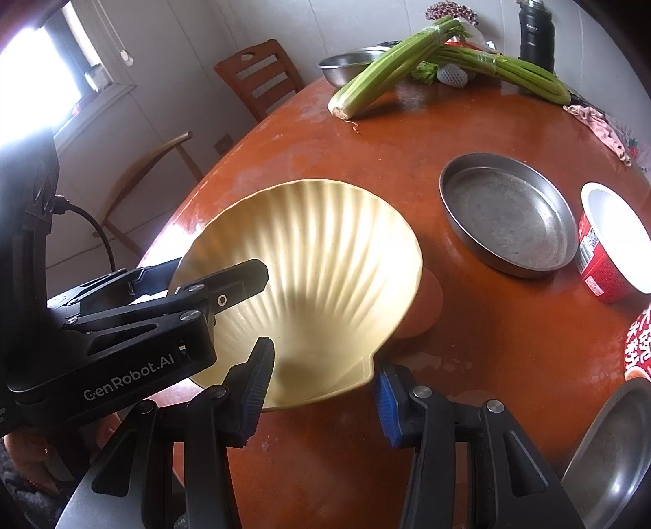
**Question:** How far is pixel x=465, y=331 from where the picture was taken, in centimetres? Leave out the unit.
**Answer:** 14.1

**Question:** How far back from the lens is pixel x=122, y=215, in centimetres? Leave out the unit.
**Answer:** 68.0

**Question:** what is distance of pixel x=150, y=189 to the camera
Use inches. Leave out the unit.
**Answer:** 29.7

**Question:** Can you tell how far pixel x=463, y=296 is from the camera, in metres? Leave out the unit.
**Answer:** 0.152

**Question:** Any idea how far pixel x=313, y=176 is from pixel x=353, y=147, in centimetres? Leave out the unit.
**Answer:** 6.8

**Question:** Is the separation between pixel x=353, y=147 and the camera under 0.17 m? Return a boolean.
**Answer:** False

